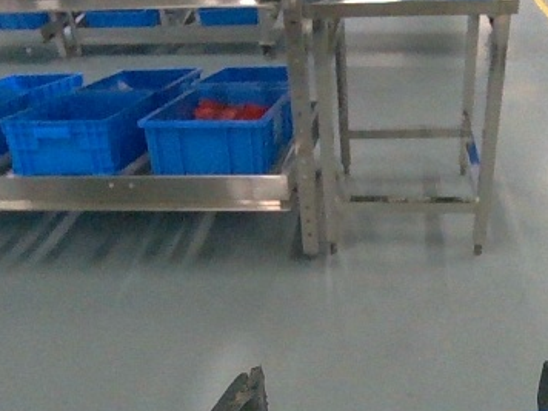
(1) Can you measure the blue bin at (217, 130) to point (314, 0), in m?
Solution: 0.421 metres or so.
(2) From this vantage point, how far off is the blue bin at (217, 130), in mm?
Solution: Depth: 1715 millimetres.
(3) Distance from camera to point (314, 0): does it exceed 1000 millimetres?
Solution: yep
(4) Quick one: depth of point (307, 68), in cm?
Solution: Roughly 169.7 centimetres from the viewpoint.
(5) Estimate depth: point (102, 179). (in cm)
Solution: Approximately 181.8 centimetres.
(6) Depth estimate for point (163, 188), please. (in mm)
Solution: About 1796 millimetres.
